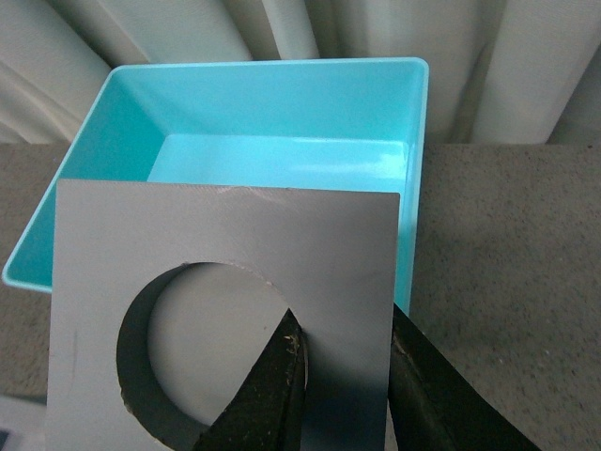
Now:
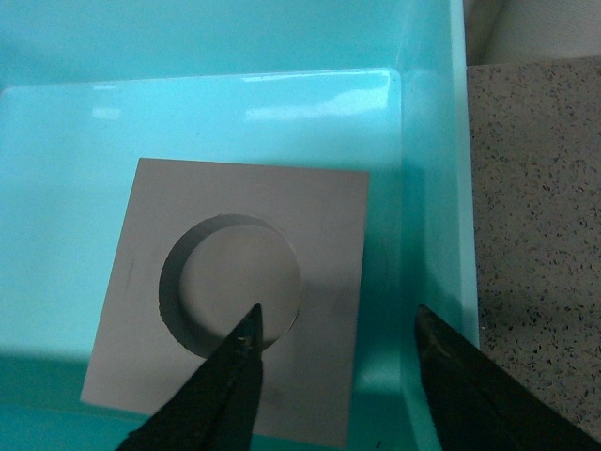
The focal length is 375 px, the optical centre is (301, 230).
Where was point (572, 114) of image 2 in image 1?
[508, 175]
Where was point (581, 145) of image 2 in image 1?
[512, 192]
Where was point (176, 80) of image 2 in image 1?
[273, 138]
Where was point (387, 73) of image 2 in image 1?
[401, 146]
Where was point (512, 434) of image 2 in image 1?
on the gripper
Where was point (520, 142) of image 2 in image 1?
[476, 188]
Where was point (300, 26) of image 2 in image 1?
[352, 115]
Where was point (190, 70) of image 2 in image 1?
[283, 133]
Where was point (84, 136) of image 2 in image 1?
[214, 166]
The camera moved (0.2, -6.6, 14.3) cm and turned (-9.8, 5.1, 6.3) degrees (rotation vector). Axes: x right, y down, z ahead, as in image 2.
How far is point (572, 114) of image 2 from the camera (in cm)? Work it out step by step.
In image 1: (508, 175)
Lens distortion: small
Without the rotation = (508, 175) rotated by (9.8, -5.1, -6.3) degrees = (464, 90)
Parallax in x = 464 - 572 = -108 px
Pixels from centre = 464 - 301 = 163 px
Depth = (focal length * move right - pixels from centre * move ahead) / parallax = (375 * 0.2 - 163 * 14.3) / (-108) = (75 - 2330.9) / (-108) = -2255.9 / (-108) = 20.9 cm
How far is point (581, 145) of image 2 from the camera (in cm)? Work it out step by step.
In image 1: (512, 192)
Lens distortion: small
Without the rotation = (512, 192) rotated by (9.8, -5.1, -6.3) degrees = (468, 107)
Parallax in x = 468 - 581 = -113 px
Pixels from centre = 468 - 301 = 167 px
Depth = (focal length * move right - pixels from centre * move ahead) / parallax = (375 * 0.2 - 167 * 14.3) / (-113) = (75 - 2388.1) / (-113) = -2313.1 / (-113) = 20.5 cm
